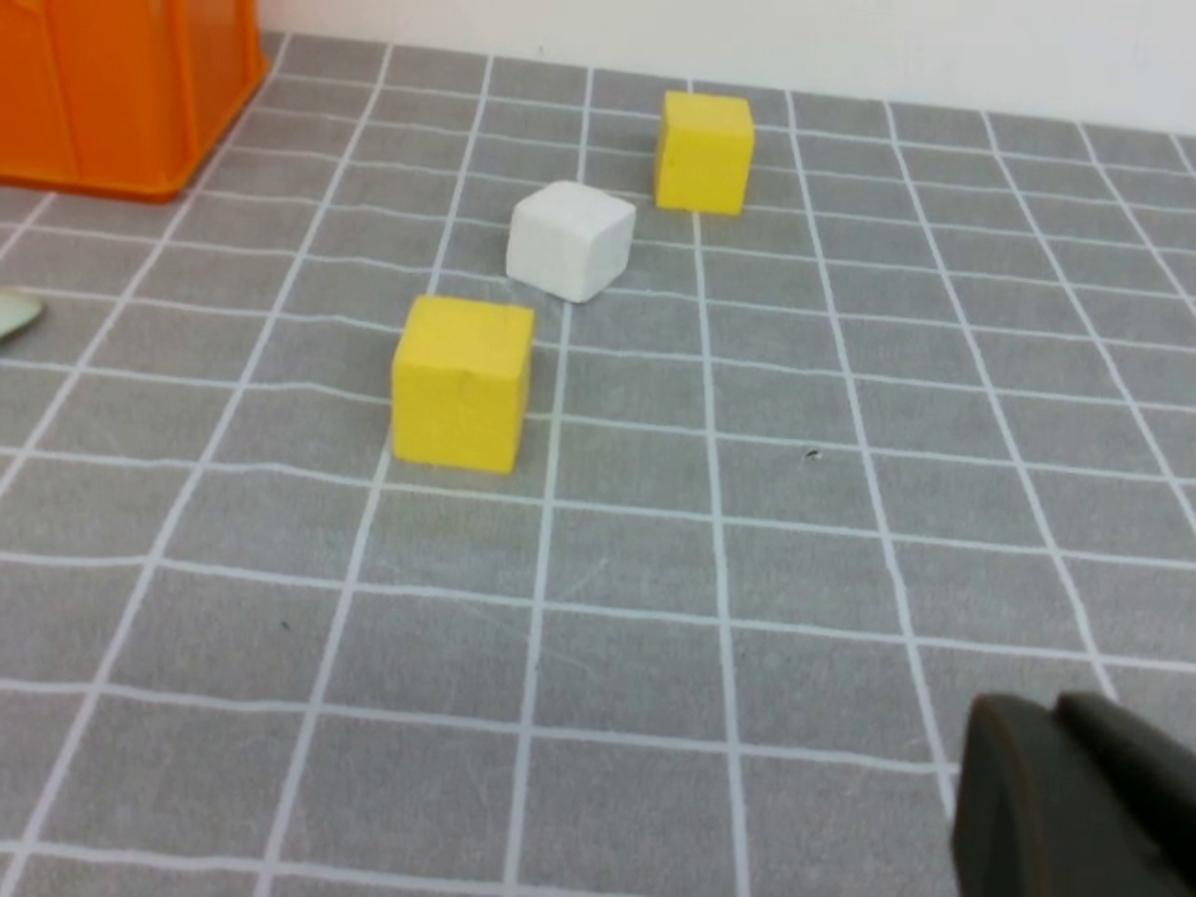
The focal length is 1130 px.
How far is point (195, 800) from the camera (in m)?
0.24
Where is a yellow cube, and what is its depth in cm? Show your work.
Location: (462, 359)
Opposite edges: (449, 464), (471, 301)
Size in pixels = √((471 - 449)² + (464 - 301)²) = 164 px
True size ≈ 4.9 cm
Depth = focal length × true size / size in pixels = 1130 × 4.9 / 164 = 33.8 cm
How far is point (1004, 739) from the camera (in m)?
0.10
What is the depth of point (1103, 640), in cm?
31.1
